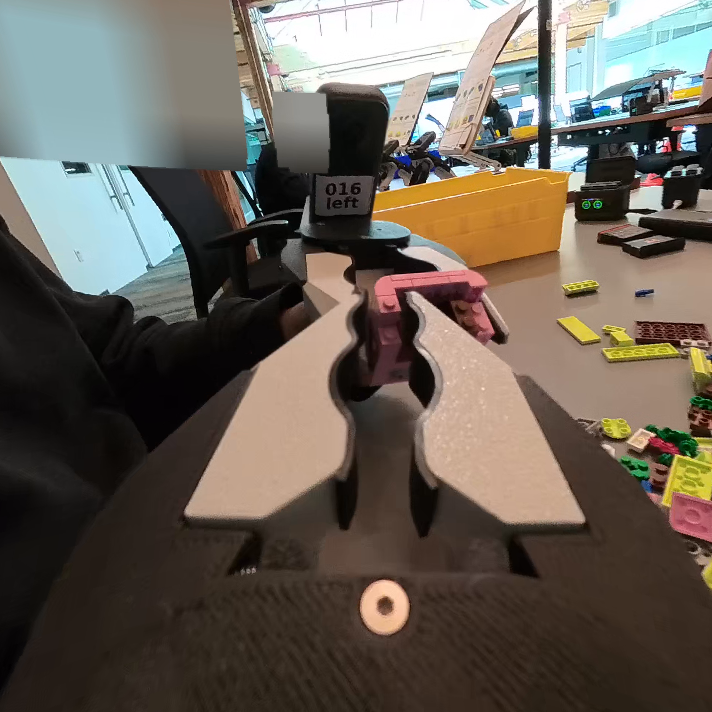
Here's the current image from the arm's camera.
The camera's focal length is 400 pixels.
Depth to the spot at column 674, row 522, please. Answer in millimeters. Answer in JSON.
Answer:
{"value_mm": 168}
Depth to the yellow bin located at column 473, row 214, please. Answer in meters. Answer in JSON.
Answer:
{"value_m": 0.497}
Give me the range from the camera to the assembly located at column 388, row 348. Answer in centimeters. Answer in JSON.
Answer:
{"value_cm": 15.1}
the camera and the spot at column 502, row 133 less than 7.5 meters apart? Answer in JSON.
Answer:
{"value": true}
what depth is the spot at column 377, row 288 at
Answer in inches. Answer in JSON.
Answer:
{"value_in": 6.0}
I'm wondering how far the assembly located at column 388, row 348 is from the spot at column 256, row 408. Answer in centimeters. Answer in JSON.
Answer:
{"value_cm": 7.3}
